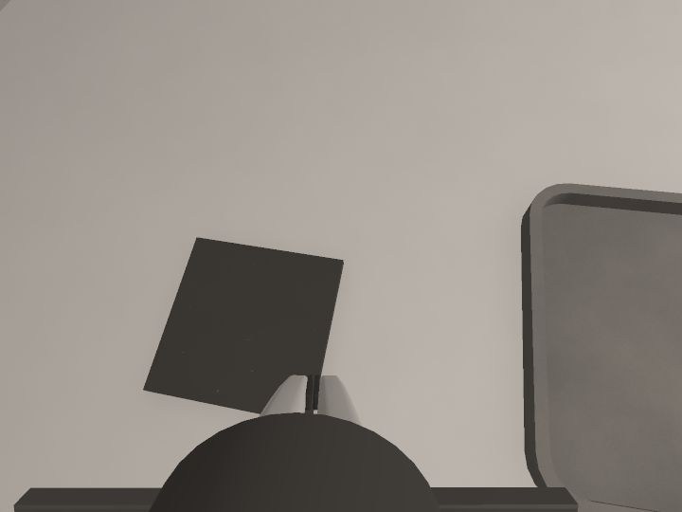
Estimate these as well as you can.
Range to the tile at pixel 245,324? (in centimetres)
Around 21.9 centimetres.
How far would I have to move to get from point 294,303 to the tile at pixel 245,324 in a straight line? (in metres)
Around 0.026 metres.
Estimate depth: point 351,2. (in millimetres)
Around 315 millimetres.
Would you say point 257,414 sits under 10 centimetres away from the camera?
No.
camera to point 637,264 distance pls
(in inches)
Around 8.8 inches.
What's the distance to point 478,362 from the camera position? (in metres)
Around 0.211 metres.
